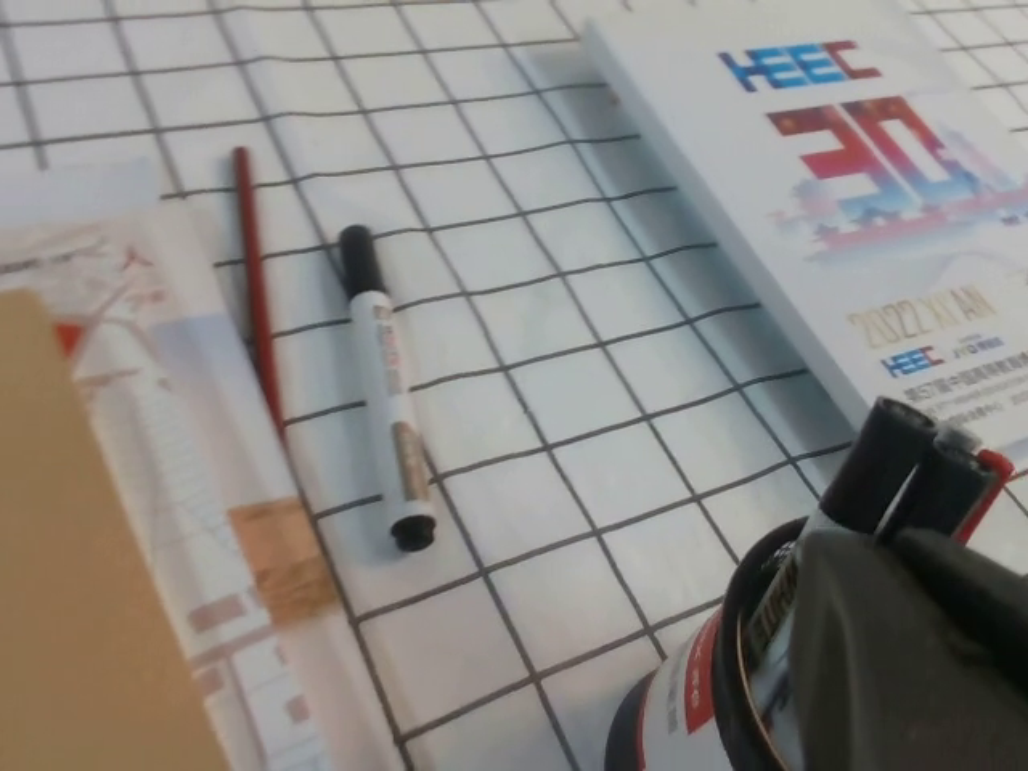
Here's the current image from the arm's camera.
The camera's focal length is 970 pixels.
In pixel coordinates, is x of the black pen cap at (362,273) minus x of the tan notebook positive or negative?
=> positive
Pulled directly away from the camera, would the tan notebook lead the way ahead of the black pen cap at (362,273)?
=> no
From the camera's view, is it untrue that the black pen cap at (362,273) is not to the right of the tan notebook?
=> yes
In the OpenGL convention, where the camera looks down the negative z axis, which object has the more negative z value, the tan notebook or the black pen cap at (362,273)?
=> the black pen cap
